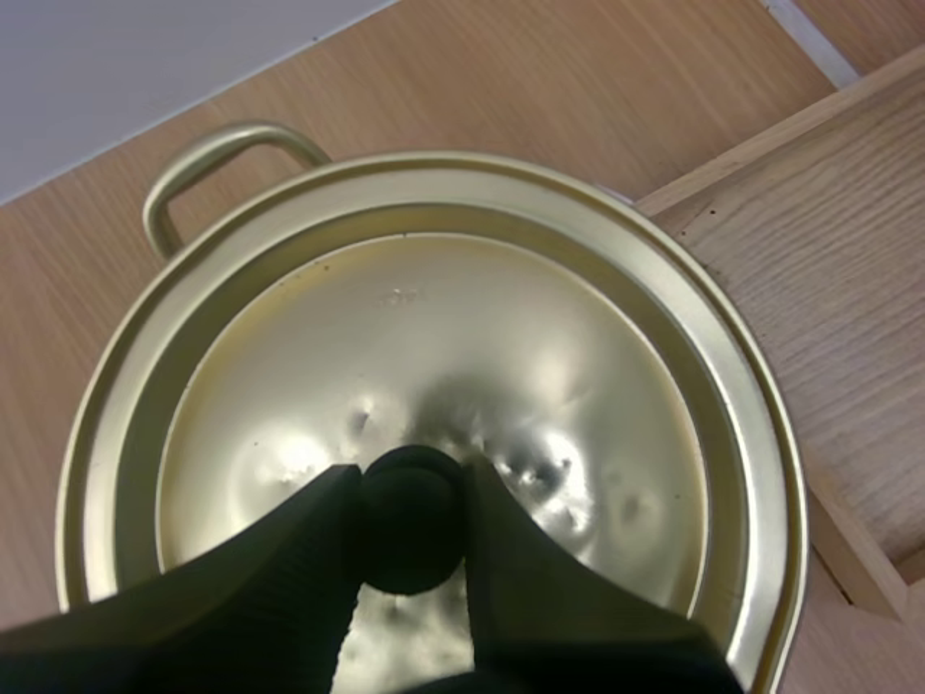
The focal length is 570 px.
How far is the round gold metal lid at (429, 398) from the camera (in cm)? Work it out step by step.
True span: about 16.5 cm
Edges: (104, 358), (792, 443)
Span in the image = sqrt((792 - 104)^2 + (443 - 358)^2) = 693 px
Distance = focal length * true span / span in the image = 570 * 16.5 / 693 = 13.6 cm
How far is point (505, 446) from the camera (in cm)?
13.9
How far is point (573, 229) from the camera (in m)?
0.137
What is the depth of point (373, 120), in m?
0.246
